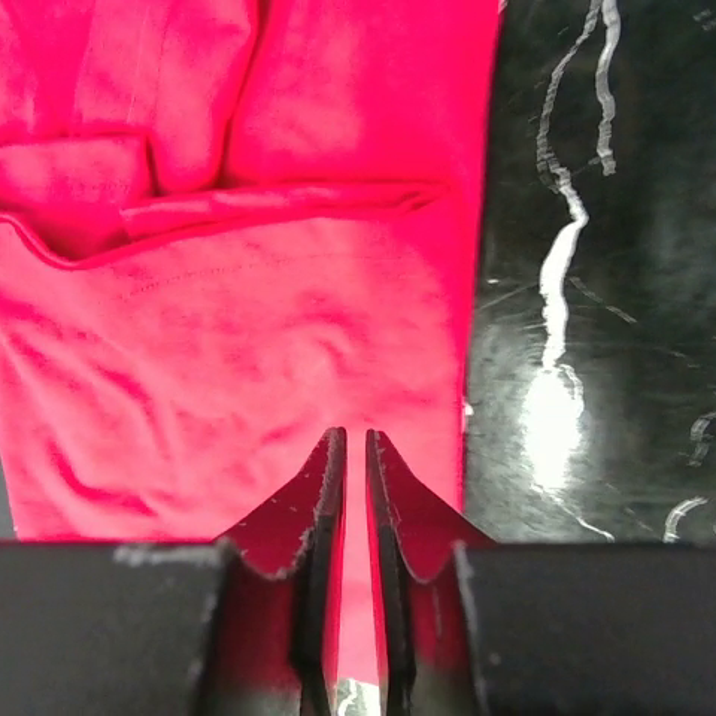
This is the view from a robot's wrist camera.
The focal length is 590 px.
> How far is the red cloth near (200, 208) from where the fingertips are? No need to be exact.
9 cm.
